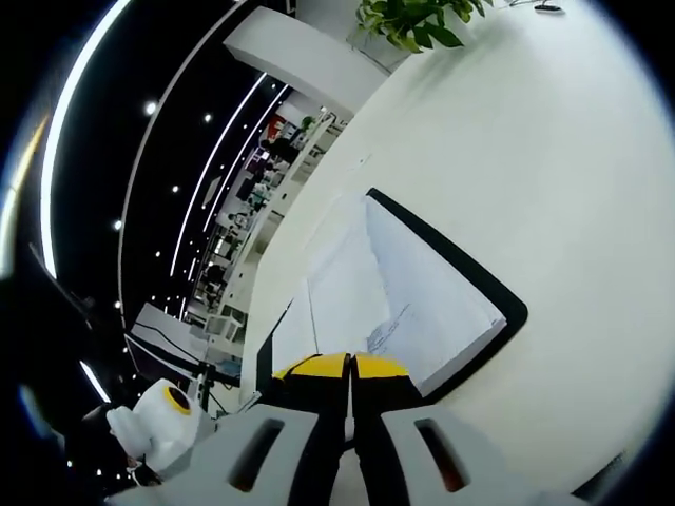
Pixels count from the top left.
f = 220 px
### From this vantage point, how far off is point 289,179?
229.3 cm

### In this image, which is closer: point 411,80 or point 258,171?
point 411,80

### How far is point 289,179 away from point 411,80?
200.0 cm

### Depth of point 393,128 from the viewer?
42.4 cm

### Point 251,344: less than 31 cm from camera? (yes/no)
no

